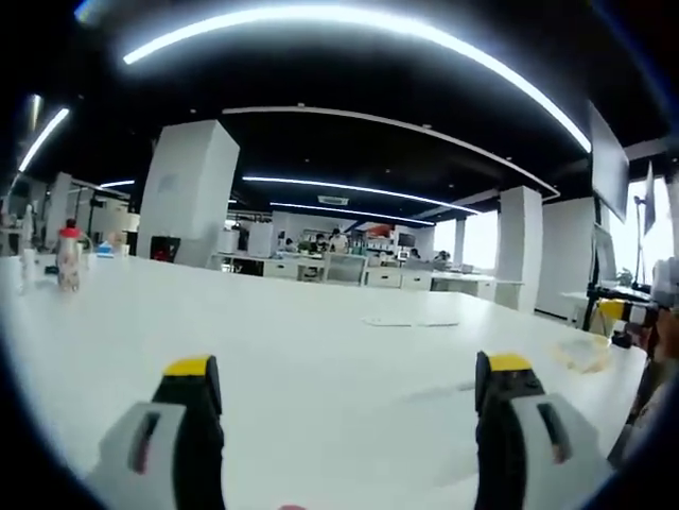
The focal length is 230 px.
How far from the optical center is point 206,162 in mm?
2440

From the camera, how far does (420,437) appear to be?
16.1cm

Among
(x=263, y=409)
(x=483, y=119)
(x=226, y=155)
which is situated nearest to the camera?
(x=263, y=409)

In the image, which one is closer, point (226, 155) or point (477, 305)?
point (477, 305)

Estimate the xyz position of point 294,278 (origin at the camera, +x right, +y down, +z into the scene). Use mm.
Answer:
(-557, 279, 2480)

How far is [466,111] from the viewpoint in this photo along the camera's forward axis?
2107mm

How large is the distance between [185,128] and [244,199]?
311.8cm

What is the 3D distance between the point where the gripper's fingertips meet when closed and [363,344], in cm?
32.8

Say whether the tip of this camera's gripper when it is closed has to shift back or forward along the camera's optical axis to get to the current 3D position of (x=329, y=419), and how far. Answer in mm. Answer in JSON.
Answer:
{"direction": "forward", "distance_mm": 67}

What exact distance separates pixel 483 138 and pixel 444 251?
3.159 m

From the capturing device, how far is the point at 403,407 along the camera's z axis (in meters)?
0.217

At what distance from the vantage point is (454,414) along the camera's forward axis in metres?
0.191

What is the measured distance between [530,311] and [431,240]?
10.156ft

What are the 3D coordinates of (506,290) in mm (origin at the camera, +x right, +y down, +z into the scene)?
(3198, 715, 3500)

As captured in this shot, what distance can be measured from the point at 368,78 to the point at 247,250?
8.117 feet

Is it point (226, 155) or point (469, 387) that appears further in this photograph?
point (226, 155)

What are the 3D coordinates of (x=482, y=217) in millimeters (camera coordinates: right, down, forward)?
(3624, -963, 4997)

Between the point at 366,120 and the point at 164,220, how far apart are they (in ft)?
10.314

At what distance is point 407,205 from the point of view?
5.616 m

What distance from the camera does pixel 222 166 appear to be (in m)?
2.935

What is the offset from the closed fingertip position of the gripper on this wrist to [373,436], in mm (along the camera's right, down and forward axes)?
(33, 131, 43)

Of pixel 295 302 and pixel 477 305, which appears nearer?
pixel 295 302

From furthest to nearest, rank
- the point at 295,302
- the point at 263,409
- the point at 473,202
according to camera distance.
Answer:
the point at 473,202, the point at 295,302, the point at 263,409

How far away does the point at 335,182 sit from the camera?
16.293ft

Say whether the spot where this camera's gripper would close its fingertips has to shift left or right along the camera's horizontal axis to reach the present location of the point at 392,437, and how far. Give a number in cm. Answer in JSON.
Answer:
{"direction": "right", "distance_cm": 5.1}

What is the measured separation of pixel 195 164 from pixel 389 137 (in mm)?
2884

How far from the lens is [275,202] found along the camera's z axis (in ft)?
17.239
